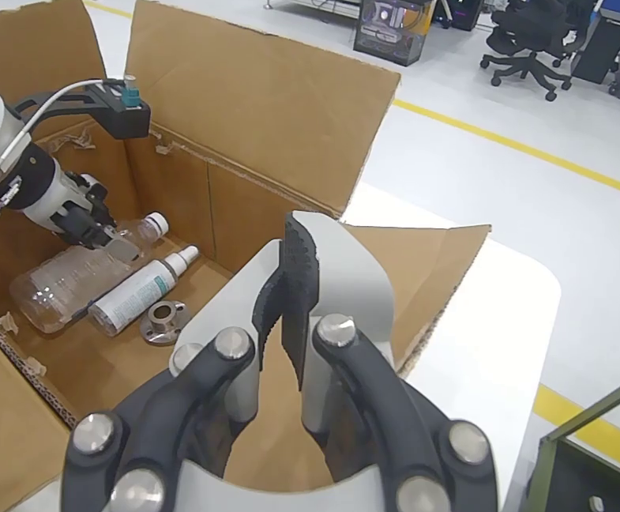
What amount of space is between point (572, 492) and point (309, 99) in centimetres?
96.5

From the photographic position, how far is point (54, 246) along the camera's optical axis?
409 mm

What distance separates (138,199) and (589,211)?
1964 millimetres

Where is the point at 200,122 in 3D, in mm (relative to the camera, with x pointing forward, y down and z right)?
(382, -136, -116)

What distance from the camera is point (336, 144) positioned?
12.83 inches

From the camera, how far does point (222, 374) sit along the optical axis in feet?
0.25

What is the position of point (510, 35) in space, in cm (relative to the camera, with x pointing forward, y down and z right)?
(264.4, -156.4, 142.0)

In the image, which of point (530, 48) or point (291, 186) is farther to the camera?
point (530, 48)

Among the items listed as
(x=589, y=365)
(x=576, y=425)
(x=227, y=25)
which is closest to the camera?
(x=227, y=25)

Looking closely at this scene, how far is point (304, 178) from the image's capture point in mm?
344

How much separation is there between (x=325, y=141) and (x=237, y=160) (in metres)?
0.10

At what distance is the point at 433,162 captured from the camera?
188.4 cm

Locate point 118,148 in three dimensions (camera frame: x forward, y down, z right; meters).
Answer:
(0.446, -0.129, -0.236)

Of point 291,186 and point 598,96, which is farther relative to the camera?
point 598,96

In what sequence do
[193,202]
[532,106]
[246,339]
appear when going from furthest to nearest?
[532,106]
[193,202]
[246,339]

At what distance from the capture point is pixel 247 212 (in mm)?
396

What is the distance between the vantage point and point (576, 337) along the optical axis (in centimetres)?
126.2

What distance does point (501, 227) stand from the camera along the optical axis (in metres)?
1.61

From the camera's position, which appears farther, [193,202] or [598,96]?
[598,96]

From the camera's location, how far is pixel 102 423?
2.65 inches

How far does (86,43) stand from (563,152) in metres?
2.40

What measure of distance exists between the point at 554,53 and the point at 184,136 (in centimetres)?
303.9

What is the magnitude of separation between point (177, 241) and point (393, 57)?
108.69 inches
